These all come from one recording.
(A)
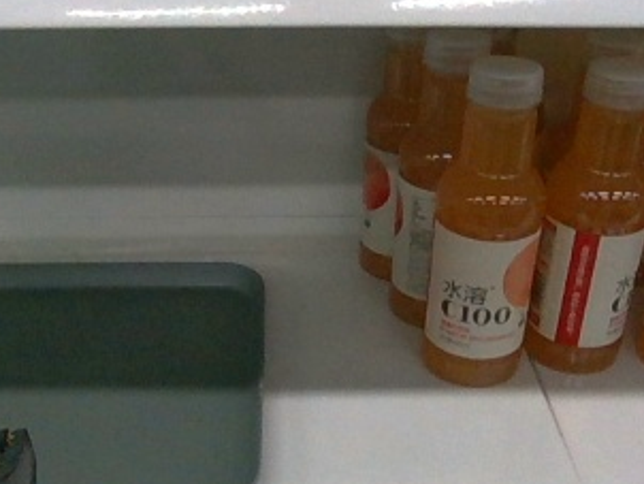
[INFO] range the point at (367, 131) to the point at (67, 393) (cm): 26.8
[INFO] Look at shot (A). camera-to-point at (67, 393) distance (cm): 50.8
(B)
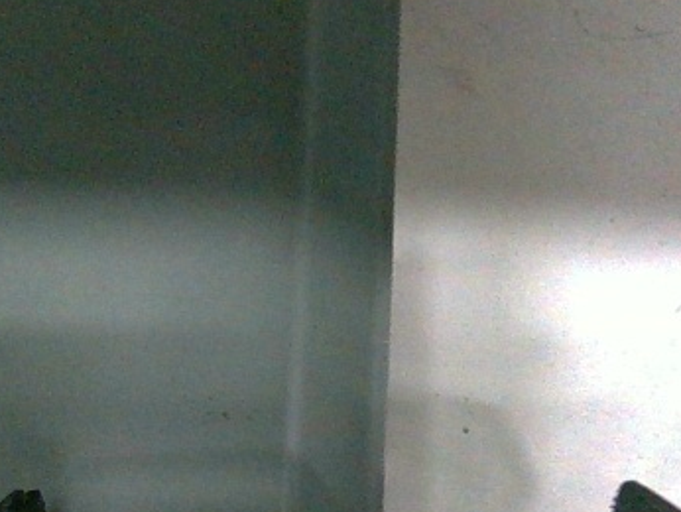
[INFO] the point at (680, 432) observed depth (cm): 12.0
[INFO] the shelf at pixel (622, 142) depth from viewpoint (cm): 12.2
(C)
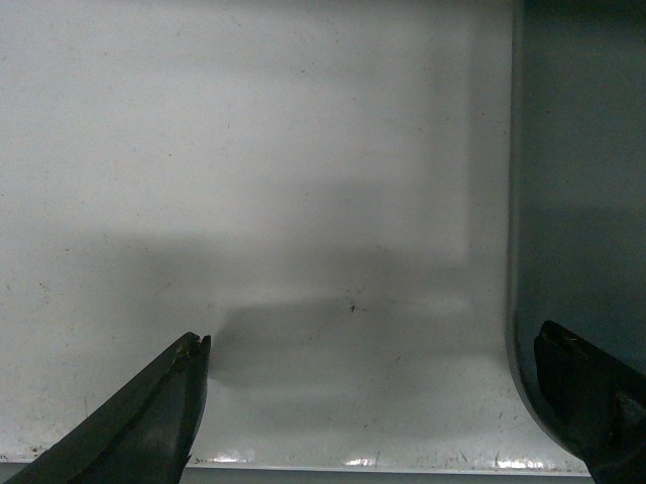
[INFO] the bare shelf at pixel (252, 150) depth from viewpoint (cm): 11.3
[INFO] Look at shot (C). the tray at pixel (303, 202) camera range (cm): 11.1
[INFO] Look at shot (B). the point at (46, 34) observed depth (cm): 10.7
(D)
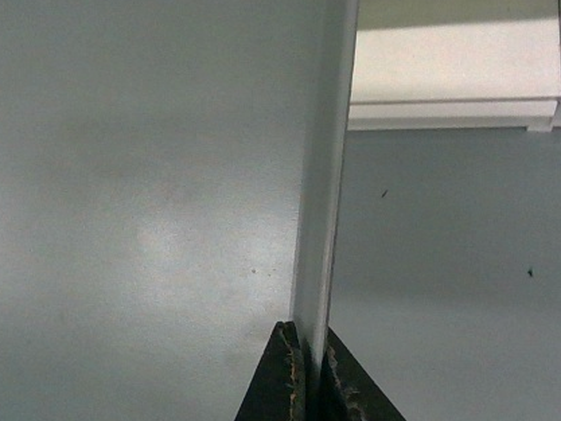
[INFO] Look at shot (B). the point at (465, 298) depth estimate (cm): 11.1
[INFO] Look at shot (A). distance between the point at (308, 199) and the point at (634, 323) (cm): 25.6
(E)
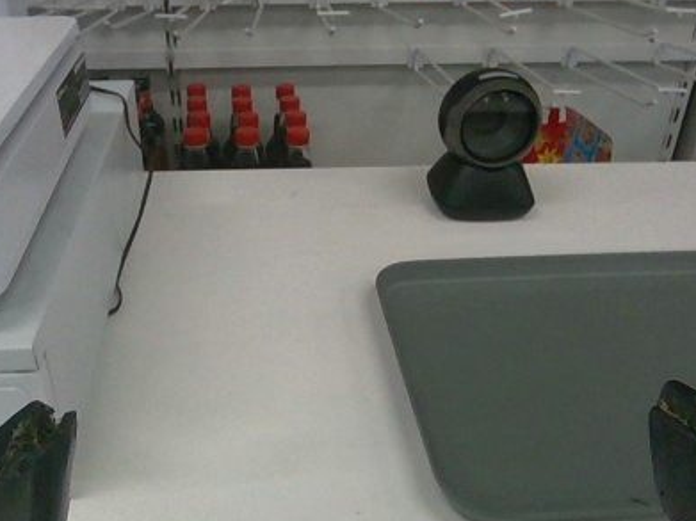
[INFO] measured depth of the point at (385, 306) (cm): 53.9
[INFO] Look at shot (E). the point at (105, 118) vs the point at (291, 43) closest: point at (105, 118)
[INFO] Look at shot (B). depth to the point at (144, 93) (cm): 10.8
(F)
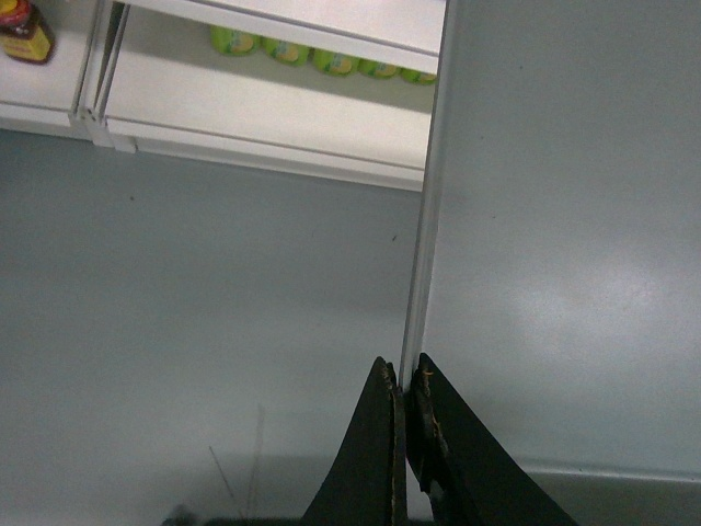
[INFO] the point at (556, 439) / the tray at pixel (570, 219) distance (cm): 5.6
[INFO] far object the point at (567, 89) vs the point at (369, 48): point at (369, 48)
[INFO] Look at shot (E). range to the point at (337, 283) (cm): 58.4
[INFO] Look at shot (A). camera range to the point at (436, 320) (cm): 52.1
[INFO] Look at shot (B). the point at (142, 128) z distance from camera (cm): 10.7
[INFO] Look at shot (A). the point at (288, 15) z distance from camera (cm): 26.7
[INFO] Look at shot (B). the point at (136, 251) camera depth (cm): 10.3
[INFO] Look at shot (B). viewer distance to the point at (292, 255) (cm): 10.6
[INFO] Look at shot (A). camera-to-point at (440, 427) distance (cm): 49.3
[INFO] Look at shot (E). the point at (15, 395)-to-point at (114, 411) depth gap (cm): 10.6
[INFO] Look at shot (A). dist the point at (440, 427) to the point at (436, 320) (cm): 6.5
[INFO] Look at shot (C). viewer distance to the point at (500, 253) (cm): 11.0
